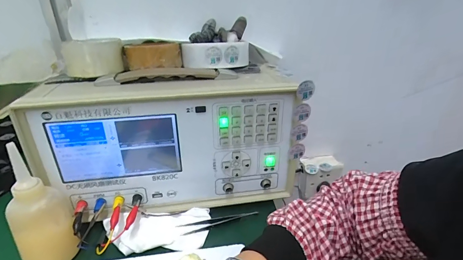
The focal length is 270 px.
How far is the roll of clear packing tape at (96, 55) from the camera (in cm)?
39.9
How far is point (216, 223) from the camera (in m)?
0.395
